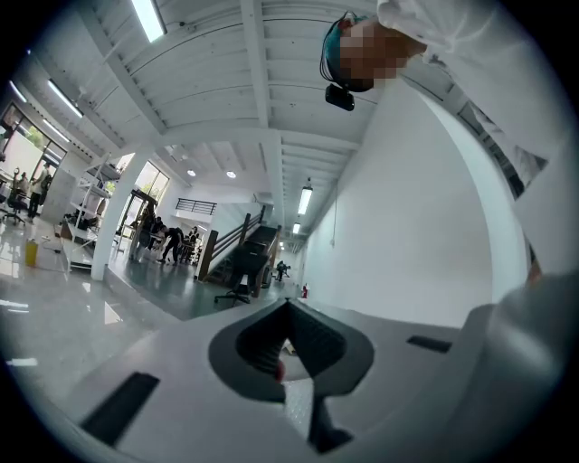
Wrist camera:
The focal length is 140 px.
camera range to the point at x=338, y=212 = 2.2m
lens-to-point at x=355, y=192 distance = 1.6m
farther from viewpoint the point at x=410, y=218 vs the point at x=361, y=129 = the point at x=361, y=129
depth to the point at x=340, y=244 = 1.9m
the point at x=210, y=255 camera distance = 3.0m
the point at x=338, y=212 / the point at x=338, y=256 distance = 0.8m
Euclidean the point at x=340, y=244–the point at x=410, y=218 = 1.2m
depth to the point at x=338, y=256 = 1.8m
